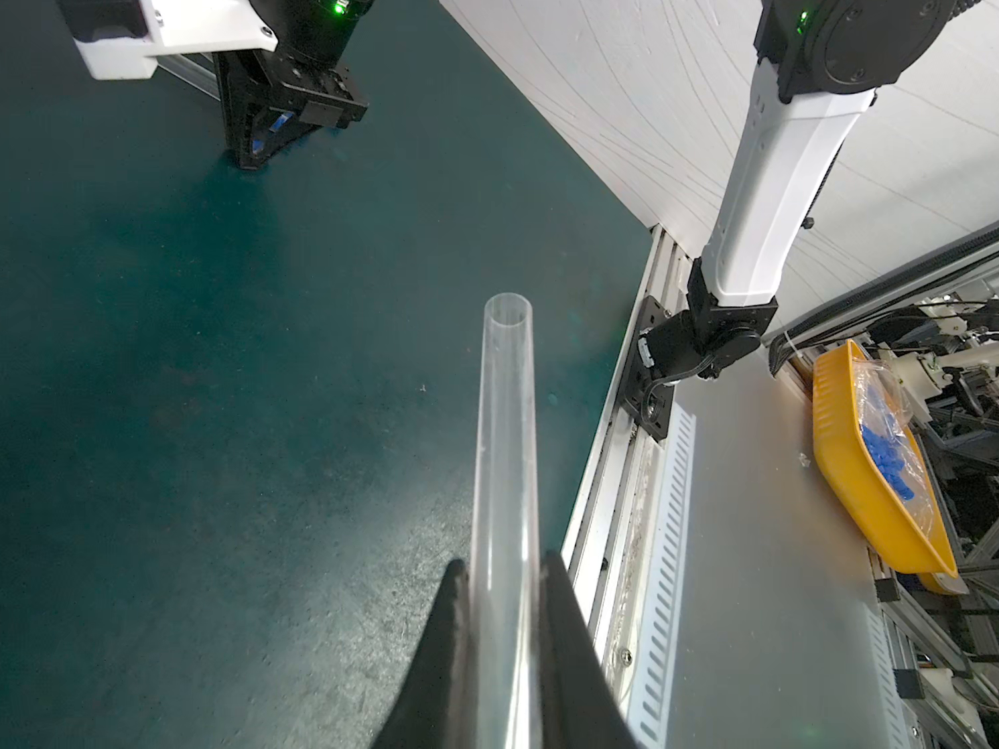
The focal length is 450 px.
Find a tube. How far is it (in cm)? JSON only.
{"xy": [496, 583], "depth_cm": 8.8}
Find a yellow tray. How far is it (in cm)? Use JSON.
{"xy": [915, 555], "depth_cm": 62.7}
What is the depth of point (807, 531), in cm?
58.3
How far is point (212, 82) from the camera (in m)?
0.354
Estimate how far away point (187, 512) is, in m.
0.228
